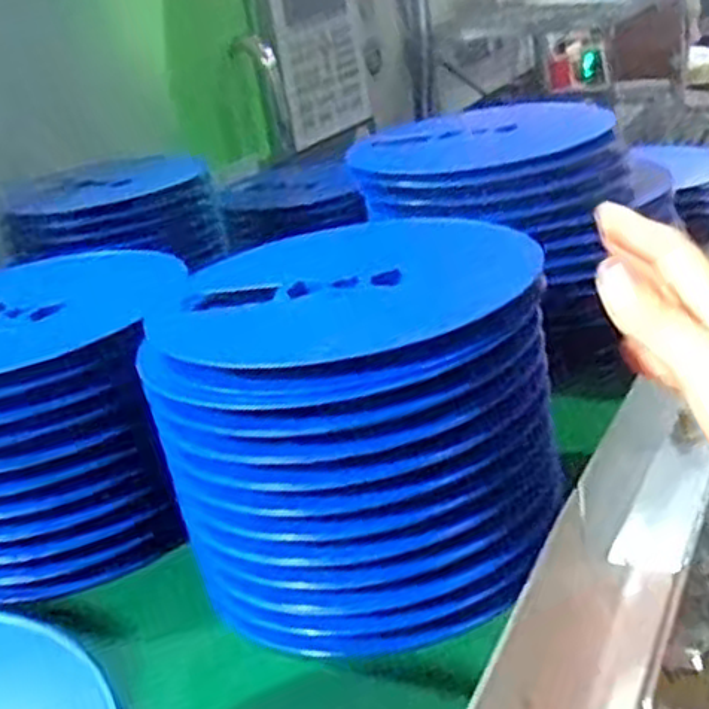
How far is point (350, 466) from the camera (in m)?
0.382
